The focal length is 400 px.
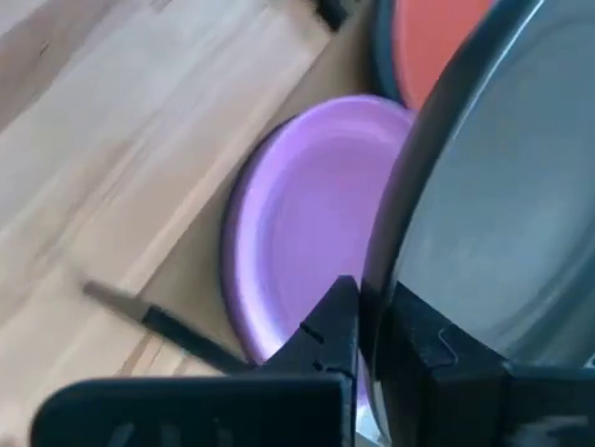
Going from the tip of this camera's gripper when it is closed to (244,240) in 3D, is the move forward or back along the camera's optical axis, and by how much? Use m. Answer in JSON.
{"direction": "forward", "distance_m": 0.104}

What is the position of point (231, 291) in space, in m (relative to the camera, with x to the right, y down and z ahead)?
(-0.034, 0.035, 0.211)

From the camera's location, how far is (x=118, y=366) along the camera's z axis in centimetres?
35.1

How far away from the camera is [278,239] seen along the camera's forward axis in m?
0.243

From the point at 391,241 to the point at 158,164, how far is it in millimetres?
331

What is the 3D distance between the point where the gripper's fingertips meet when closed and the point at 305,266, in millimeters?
150

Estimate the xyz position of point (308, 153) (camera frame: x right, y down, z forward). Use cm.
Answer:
(0.7, -4.3, 25.0)

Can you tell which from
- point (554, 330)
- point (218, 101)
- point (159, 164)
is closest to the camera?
point (554, 330)

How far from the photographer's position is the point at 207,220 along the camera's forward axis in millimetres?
245

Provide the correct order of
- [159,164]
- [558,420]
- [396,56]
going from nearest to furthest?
[558,420] → [396,56] → [159,164]

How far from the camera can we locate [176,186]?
1.260ft

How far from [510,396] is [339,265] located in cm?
23.6

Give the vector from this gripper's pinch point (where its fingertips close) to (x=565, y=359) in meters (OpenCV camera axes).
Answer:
(0.101, 0.042, 0.061)

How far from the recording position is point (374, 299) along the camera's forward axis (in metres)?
0.087

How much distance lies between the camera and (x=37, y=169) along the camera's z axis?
323mm

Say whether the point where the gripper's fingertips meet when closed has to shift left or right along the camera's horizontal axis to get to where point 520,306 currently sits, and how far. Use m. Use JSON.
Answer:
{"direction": "right", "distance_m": 0.075}

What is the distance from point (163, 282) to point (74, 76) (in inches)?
8.50

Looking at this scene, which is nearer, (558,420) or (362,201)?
(558,420)

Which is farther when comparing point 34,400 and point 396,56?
point 34,400

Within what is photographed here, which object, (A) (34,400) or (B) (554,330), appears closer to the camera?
(B) (554,330)

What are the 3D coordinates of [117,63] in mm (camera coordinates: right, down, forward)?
(-155, -138, 358)

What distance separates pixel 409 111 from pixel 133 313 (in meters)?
0.221

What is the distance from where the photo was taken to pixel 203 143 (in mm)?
400

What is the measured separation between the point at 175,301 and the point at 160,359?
0.555 ft

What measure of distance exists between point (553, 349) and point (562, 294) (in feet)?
0.080

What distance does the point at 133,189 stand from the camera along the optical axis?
0.362 meters

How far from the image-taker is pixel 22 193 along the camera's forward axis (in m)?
0.318
